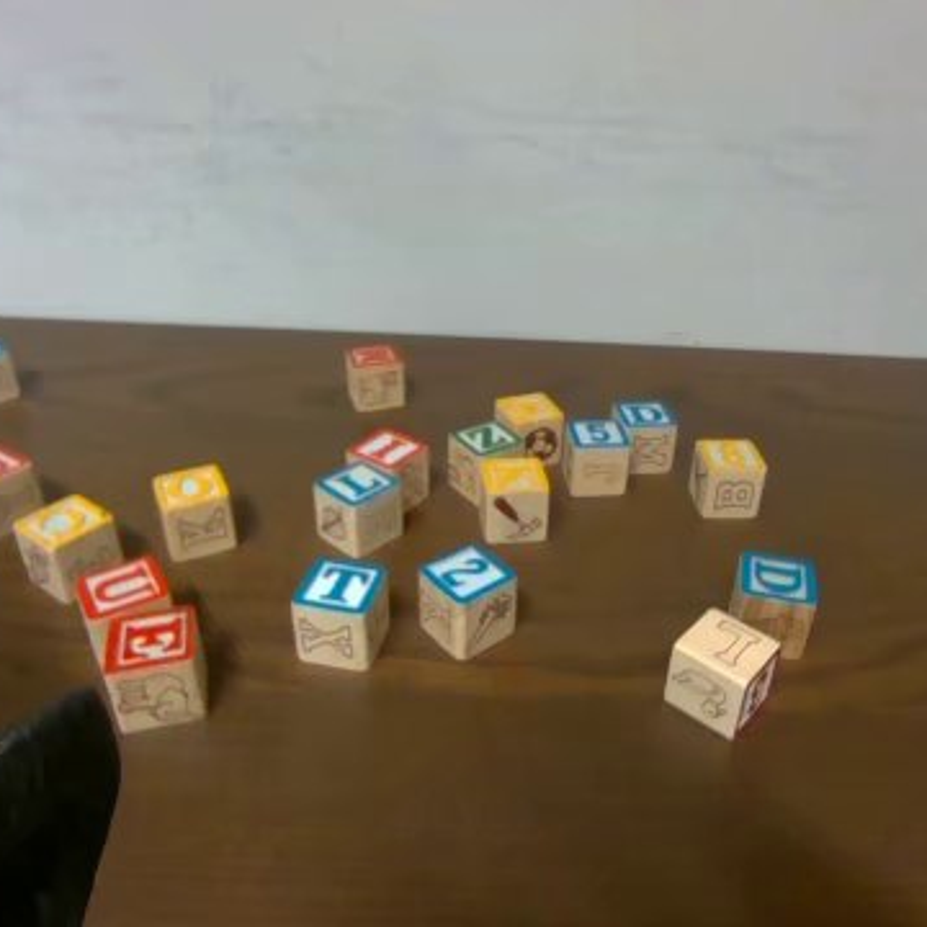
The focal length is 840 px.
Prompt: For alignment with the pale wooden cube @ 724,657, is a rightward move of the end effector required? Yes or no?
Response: Yes.

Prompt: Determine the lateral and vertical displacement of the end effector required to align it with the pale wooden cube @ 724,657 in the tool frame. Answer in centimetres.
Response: 7.0 cm to the right, 12.1 cm down.

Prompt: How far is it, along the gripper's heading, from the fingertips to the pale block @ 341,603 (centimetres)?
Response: 19.4 cm.

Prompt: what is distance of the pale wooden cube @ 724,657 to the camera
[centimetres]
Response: 30.5 cm.

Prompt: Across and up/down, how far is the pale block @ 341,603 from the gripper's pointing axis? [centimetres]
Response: 7.3 cm to the left, 11.0 cm down.

